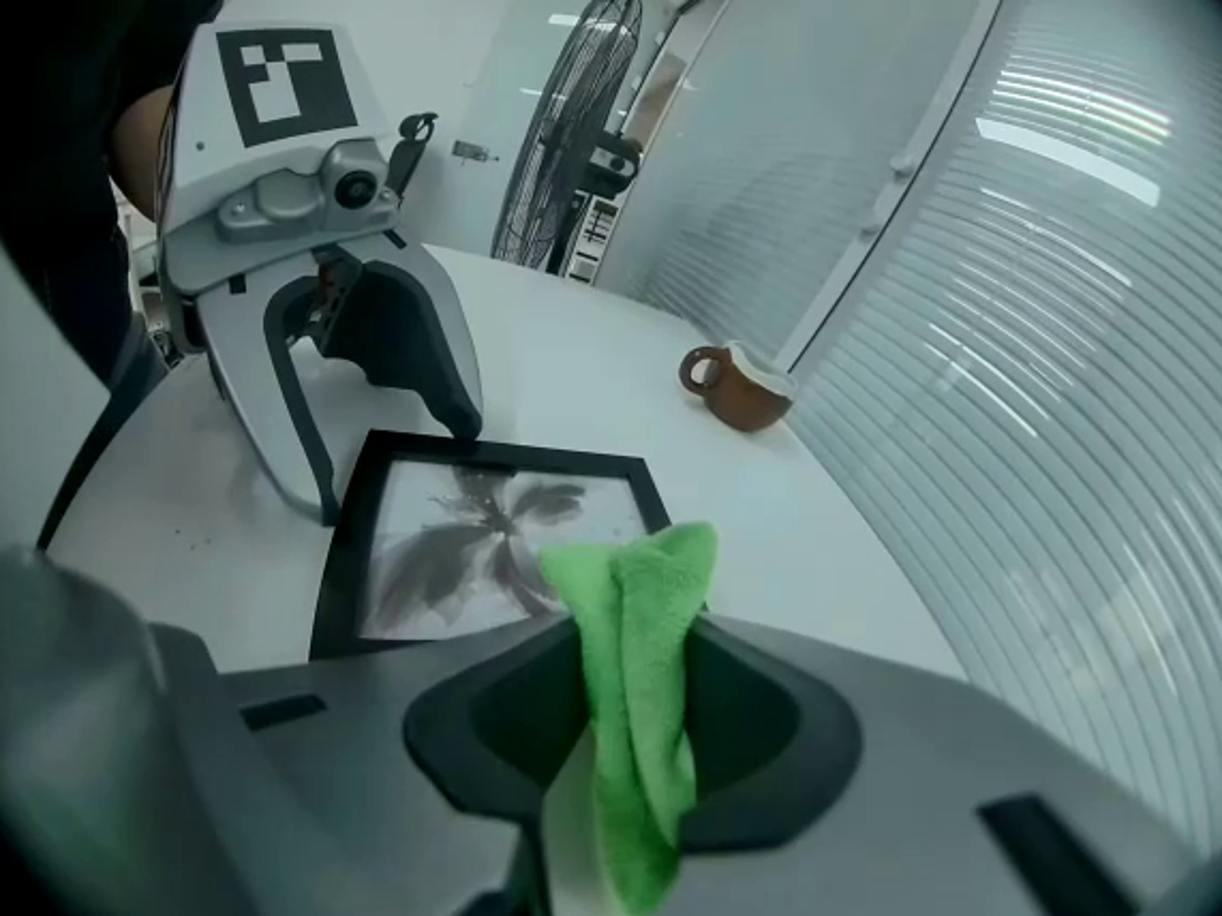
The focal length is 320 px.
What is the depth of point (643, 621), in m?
0.09
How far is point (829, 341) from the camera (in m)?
0.40
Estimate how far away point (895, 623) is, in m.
0.21
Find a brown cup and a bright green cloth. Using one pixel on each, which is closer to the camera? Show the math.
Brown cup: pixel (739, 386), depth ≈ 30.1 cm
Bright green cloth: pixel (638, 668), depth ≈ 8.0 cm
Compare the depths: 8.0 < 30.1
Closer: bright green cloth
